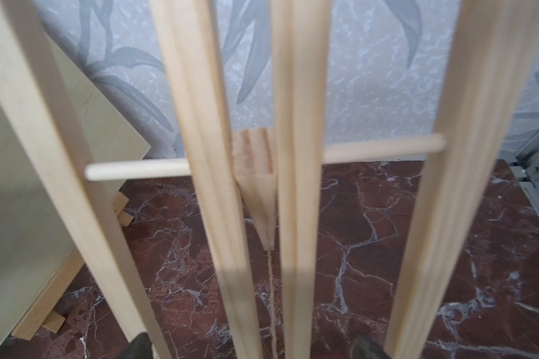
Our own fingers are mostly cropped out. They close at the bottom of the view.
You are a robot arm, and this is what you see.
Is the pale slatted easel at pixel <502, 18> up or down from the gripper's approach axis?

up

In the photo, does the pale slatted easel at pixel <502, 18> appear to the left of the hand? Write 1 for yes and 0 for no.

0

